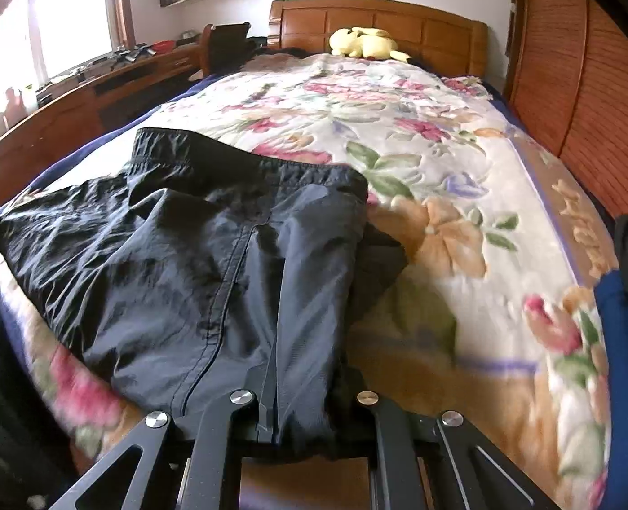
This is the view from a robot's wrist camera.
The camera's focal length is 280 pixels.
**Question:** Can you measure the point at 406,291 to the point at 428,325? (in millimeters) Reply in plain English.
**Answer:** The distance is about 44 millimetres.

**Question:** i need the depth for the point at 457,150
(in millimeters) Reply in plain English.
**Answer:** Approximately 568 millimetres.

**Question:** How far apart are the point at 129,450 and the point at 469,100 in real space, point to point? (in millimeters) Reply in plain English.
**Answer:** About 1400 millimetres.

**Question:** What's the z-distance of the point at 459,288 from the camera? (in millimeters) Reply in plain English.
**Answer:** Around 281 millimetres.

